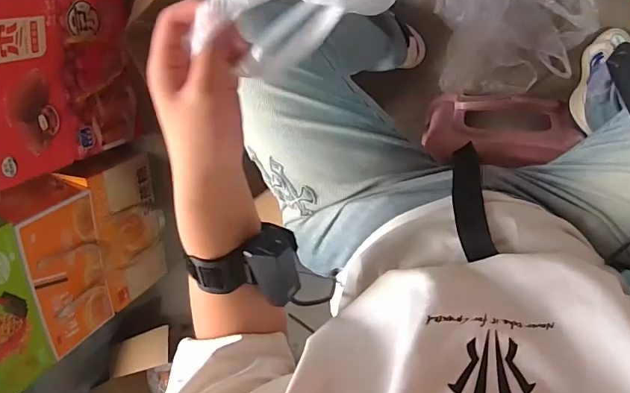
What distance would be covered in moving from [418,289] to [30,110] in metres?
0.919

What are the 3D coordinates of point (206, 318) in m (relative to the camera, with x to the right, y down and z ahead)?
(-0.100, 0.114, 0.406)

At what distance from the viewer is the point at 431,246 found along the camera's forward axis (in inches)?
16.34

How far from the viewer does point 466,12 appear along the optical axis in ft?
2.292

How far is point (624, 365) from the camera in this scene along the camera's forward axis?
0.664 feet

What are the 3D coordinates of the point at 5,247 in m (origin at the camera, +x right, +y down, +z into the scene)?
(-0.652, 0.126, 0.804)

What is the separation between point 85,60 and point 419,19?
2.595ft

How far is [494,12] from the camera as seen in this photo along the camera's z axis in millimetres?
688

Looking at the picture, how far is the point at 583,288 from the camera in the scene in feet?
0.938

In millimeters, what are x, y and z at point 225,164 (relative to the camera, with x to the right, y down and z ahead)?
(-65, -23, 328)

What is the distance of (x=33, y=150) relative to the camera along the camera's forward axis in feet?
2.885

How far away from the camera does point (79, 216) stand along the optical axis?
3.321ft

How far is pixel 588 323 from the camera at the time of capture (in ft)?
0.831

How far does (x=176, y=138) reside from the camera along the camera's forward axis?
0.306 meters
